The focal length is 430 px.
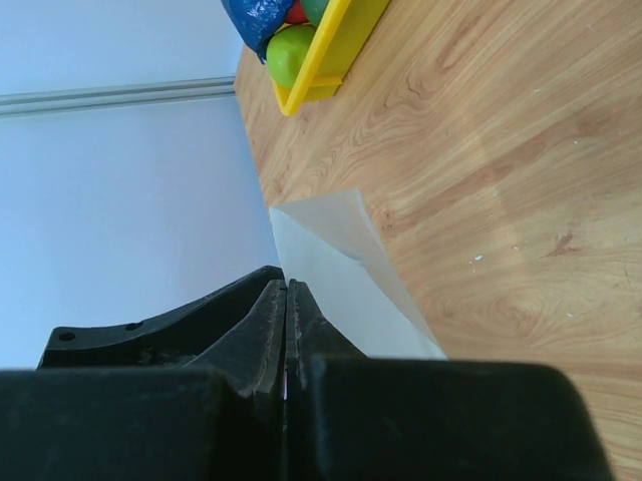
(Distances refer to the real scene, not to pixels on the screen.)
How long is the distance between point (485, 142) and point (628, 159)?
0.317 feet

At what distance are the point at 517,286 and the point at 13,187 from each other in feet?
2.75

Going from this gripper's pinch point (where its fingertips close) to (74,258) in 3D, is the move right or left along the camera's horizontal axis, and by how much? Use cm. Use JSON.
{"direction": "left", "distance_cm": 43.5}

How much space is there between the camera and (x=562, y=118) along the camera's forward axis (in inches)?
10.18

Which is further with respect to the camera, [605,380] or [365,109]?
[365,109]

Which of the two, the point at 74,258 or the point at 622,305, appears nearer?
the point at 622,305

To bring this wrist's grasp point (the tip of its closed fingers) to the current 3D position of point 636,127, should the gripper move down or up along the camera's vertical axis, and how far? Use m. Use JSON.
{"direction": "up", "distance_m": 0.073}

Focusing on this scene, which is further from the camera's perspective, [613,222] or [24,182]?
[24,182]

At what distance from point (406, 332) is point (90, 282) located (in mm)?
719

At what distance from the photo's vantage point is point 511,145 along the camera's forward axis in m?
0.29

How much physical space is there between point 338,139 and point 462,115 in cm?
20.5

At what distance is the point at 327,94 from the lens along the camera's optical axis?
1.615 ft

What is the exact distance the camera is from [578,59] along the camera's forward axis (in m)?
0.24

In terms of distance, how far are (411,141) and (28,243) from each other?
0.71 meters

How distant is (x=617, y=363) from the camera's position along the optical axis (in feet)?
0.85

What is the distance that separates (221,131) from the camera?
904 millimetres

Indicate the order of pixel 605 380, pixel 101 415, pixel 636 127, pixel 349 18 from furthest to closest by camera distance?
pixel 349 18 → pixel 605 380 → pixel 636 127 → pixel 101 415

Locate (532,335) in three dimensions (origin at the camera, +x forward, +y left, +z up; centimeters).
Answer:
(31.1, -14.6, -6.6)

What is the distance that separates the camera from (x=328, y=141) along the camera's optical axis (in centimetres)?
54.1

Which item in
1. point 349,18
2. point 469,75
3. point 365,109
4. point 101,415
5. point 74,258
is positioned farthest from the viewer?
point 74,258

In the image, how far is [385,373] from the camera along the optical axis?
35 mm

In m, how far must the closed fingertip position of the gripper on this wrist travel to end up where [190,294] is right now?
0.70

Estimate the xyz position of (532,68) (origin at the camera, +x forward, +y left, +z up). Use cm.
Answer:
(26.9, -12.8, 10.4)

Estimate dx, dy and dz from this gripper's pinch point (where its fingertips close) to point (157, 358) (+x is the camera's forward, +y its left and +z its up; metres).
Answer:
(0.062, 0.064, -0.042)

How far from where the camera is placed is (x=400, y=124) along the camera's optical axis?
0.40 metres

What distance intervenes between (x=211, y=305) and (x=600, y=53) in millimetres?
239

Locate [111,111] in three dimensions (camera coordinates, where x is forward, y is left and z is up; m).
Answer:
(0.840, 0.425, 0.262)
